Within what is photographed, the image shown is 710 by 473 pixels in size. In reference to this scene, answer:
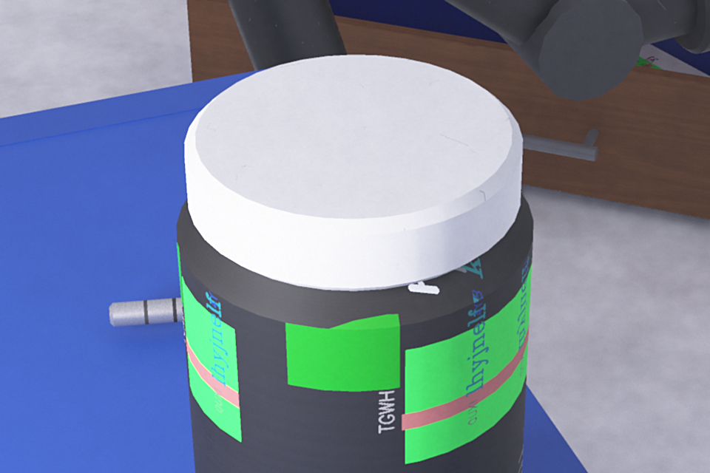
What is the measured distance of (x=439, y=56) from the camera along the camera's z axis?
1486 mm

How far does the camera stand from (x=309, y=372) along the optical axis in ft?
1.103

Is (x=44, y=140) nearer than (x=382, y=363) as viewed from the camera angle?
No

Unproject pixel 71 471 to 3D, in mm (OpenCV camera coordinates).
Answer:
(-68, 57, 457)

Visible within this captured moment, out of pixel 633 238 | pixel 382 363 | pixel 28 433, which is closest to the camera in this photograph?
pixel 382 363

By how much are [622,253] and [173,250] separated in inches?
37.85

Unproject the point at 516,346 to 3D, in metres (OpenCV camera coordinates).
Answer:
(0.030, 0.021, 0.355)

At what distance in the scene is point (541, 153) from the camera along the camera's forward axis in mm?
1501

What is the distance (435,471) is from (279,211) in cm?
6.2

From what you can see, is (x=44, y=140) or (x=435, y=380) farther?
(x=44, y=140)

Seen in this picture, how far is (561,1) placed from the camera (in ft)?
3.358

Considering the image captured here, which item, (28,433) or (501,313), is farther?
(28,433)

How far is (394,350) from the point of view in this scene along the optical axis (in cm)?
33.3

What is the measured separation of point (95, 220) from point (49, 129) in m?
0.054

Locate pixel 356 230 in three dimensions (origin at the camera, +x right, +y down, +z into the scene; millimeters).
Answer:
(0, -1, 322)

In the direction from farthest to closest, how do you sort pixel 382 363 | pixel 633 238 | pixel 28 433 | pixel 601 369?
1. pixel 633 238
2. pixel 601 369
3. pixel 28 433
4. pixel 382 363

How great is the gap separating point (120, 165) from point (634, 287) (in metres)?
0.899

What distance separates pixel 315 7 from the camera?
0.967 meters

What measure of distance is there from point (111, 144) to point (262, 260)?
0.260 m

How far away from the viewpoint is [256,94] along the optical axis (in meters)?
0.358

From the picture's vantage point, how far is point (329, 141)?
343mm

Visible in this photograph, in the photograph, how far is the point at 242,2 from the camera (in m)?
0.958

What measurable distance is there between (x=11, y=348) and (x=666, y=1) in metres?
0.632
